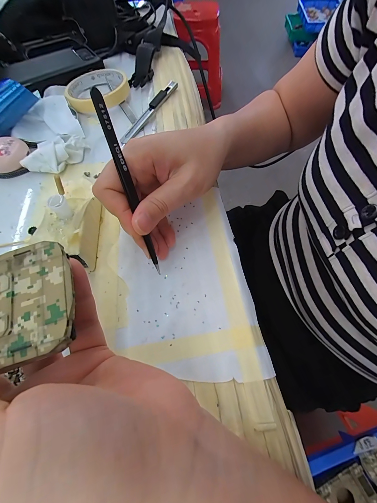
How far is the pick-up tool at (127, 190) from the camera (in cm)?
15.9
